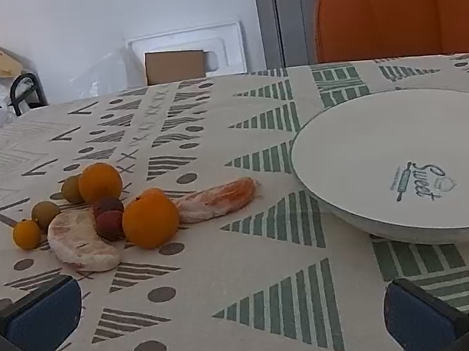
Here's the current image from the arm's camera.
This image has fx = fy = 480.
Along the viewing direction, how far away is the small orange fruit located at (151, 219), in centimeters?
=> 33.5 cm.
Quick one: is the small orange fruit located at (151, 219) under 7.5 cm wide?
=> Yep.
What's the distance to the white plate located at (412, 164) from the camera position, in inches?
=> 14.5 in.
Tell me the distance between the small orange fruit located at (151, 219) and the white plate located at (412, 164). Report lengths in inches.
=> 8.3 in.
